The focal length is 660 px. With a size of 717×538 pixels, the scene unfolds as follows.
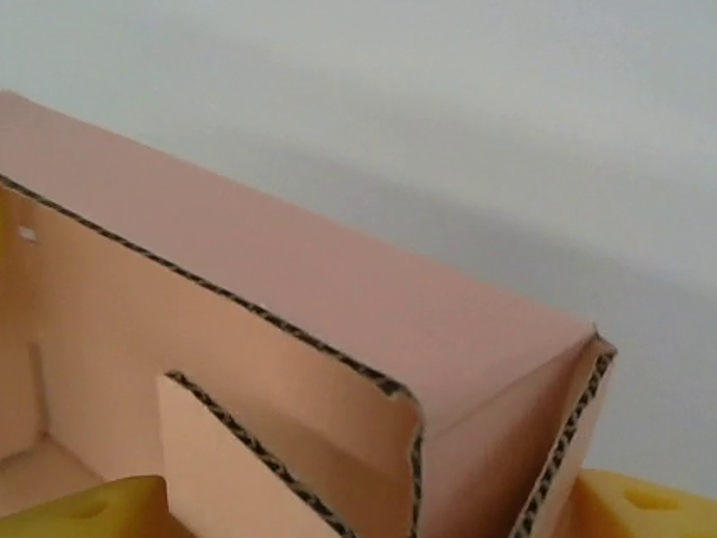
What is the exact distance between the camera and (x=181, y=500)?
84 mm

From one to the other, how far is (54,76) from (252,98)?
0.469 feet

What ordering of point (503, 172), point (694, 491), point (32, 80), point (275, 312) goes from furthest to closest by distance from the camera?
point (32, 80), point (503, 172), point (694, 491), point (275, 312)

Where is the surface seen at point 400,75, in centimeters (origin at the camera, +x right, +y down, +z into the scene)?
(2.6, -11.8, 39.8)

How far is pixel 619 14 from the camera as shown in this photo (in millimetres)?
411

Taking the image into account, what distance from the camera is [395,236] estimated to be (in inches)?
12.90

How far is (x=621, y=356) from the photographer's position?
0.279 meters

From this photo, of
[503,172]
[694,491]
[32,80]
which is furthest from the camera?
[32,80]

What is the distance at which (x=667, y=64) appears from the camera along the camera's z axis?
38.1cm

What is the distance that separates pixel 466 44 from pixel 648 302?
0.204m

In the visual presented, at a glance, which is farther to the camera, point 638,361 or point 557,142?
point 557,142

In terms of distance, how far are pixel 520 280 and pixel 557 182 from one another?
6.5 cm

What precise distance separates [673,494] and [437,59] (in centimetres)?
35.7

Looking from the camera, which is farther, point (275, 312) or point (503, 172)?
point (503, 172)

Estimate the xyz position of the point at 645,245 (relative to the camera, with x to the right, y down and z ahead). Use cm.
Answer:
(13.5, -1.1, 31.0)

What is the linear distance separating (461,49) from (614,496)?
0.366 m

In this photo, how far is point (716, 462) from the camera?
250 millimetres

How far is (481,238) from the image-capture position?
322mm

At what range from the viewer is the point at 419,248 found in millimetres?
322

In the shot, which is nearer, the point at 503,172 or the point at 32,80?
the point at 503,172

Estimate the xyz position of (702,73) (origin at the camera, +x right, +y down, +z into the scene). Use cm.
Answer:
(19.8, -11.2, 37.4)

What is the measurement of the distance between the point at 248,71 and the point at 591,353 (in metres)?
0.368

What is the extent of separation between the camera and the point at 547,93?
377 mm
